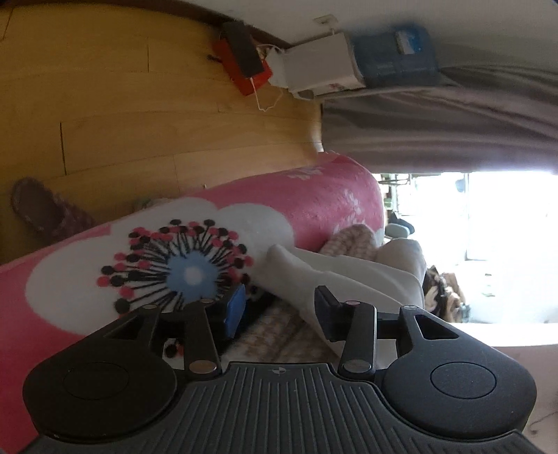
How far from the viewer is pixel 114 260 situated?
167mm

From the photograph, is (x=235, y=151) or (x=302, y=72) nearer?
(x=235, y=151)

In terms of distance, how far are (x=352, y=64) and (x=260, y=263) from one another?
110.6 cm

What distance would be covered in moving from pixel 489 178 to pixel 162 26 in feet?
10.463

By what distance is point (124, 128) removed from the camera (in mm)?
549

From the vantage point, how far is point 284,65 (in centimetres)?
110.2

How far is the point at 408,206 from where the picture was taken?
264.7cm

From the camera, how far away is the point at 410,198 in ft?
8.637

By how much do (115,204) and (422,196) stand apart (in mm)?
3023

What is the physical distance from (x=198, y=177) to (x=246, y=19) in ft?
2.189

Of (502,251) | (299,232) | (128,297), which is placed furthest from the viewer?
(502,251)

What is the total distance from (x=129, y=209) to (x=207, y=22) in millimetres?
736

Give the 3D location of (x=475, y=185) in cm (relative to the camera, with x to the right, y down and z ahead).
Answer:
(221.4, -52.3, 236.0)

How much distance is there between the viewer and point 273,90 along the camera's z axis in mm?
1069

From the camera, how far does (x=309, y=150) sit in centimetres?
134.6

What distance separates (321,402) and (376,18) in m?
1.246

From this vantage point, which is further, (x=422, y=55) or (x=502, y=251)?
(x=502, y=251)

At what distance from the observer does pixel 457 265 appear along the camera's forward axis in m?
2.599

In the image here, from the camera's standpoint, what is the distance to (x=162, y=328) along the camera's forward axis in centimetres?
8.6

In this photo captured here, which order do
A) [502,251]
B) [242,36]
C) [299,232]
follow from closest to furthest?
1. [299,232]
2. [242,36]
3. [502,251]

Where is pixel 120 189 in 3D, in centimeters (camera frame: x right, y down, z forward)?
(-40.3, -10.5, 55.9)

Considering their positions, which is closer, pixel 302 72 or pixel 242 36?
pixel 242 36

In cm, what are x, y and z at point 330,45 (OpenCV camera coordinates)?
(22.3, -85.2, 97.0)
